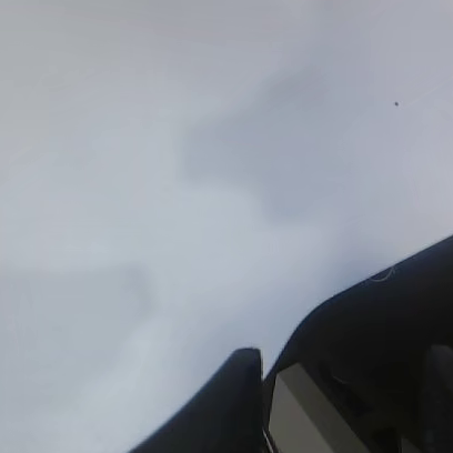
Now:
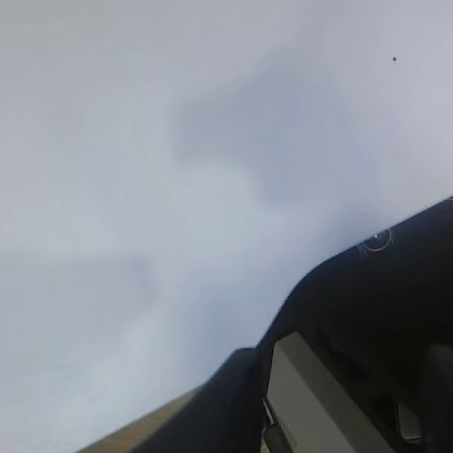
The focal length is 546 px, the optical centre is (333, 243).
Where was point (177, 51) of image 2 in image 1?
[191, 91]
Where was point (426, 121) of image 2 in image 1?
[430, 158]
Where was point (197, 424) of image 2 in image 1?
on the gripper
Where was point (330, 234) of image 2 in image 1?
[336, 267]
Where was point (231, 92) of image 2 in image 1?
[242, 130]
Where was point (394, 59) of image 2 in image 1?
[396, 103]
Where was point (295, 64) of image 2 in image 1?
[304, 104]
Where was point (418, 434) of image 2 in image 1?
out of view
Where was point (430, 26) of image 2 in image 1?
[433, 68]
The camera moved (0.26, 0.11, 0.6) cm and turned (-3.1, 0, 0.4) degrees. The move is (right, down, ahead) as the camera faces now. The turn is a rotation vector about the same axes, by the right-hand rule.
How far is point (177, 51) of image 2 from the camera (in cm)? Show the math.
In image 1: (191, 91)
Lens distortion: small
With the camera's turn undone = (191, 91) rotated by (3.1, 0, -0.4) degrees = (187, 60)
Parallax in x = 187 - 177 = 10 px
Pixels from centre = 187 - 333 = -146 px
Depth = (focal length * move right - pixels from centre * move ahead) / parallax = (546 * 0.26 - (-146) * 0.6) / 10 = (141.96 - (-87.6)) / 10 = 229.56 / 10 = 23.0 cm
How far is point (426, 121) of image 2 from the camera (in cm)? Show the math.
In image 1: (430, 158)
Lens distortion: small
With the camera's turn undone = (430, 158) rotated by (3.1, 0, -0.4) degrees = (430, 127)
Parallax in y = 127 - 121 = 6 px, too small to triangulate
Estimated depth ≈ 25.1 cm
